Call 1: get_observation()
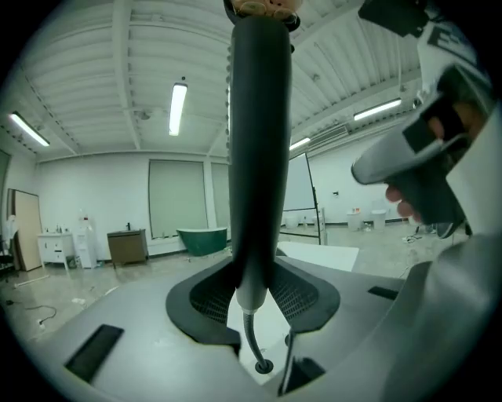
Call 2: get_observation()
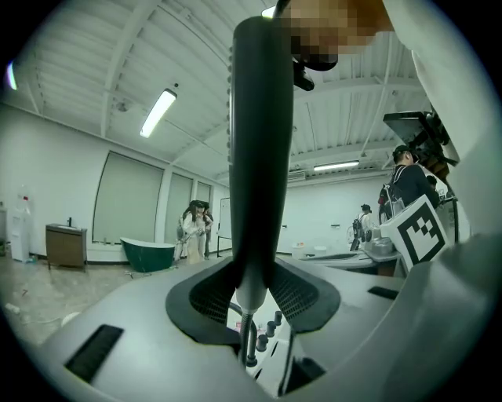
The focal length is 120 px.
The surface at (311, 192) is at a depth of 535cm.
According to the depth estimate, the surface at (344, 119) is 231cm from the camera.
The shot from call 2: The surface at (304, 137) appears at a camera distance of 324cm.
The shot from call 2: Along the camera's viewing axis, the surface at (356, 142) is 307cm out.
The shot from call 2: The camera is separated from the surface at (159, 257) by 291cm.
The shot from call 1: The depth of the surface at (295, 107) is 285cm.
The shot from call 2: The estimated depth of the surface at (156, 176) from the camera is 394cm.
